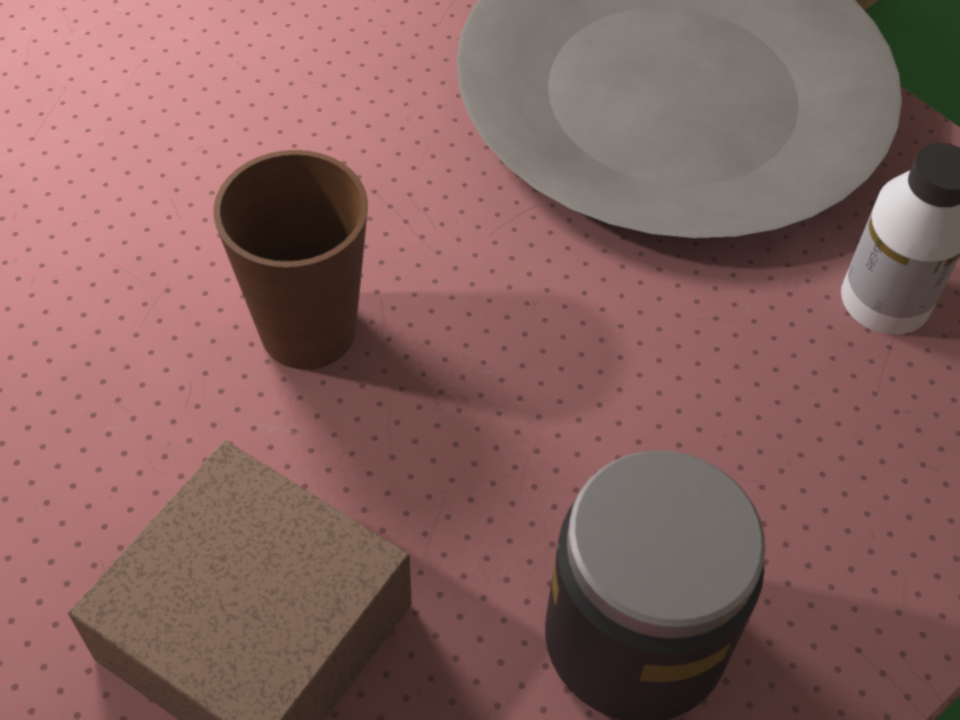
1. How far back is the plate at pixel 683,106 relative to the bottle at pixel 908,245, as seen by the camera?
Options: 5.6 in | 2.8 in | 4.0 in | 2.0 in
5.6 in
2. Could you estimate how far the cup at pixel 296,226 is from the camera?
Options: 26.3 in | 43.2 in | 71.2 in | 117.3 in
26.3 in
3. which one is more distant the spot at 244,254 or the jar at pixel 653,584
Options: the spot at 244,254 | the jar at pixel 653,584
the spot at 244,254
4. Estimate the camera's range to the spot at 781,646.
Options: 46.4 in | 91.0 in | 23.7 in
23.7 in
5. Give me the direct distance from the cup at pixel 296,226 to the bottle at pixel 908,245.
Options: 20.4 in | 11.9 in | 4.1 in | 7.0 in
11.9 in
6. Let me know the depth of the spot at 802,439.
Options: 26.2 in | 13.0 in | 52.4 in | 6.5 in
26.2 in
7. Does the spot at 222,676 lie beyond 40 in of the camera?
Options: No | Yes
No
8. Give the depth of the spot at 827,33 relative to the camera.
Options: 21.2 in | 32.0 in
32.0 in
